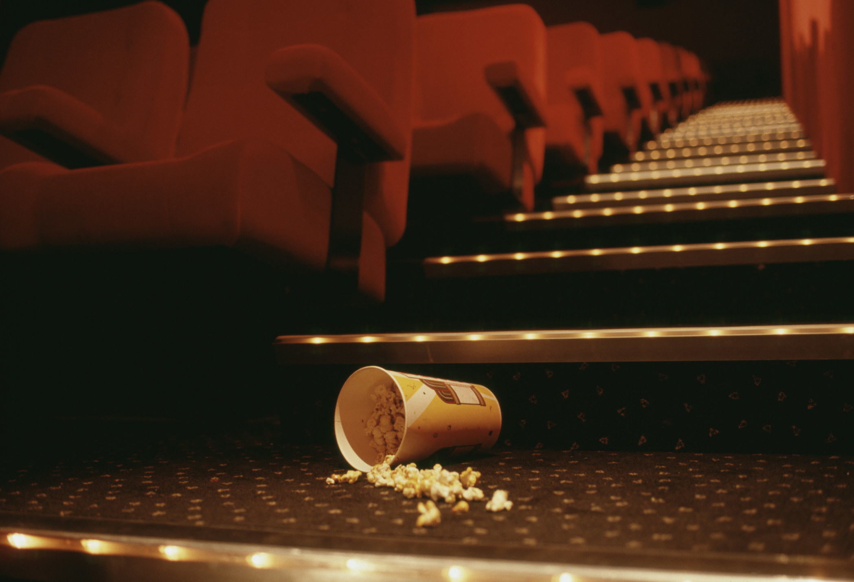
I'd like to know the distance between the red theater seat at pixel (575, 96) and the seat cushion at pixel (464, 150).
[a] 0.14 metres [b] 1.24 metres [c] 0.59 metres [d] 0.29 metres
[b] 1.24 metres
How far does the camera sit from the seat cushion at pixel (464, 150)?
[a] 7.12 metres [b] 3.46 metres
[b] 3.46 metres
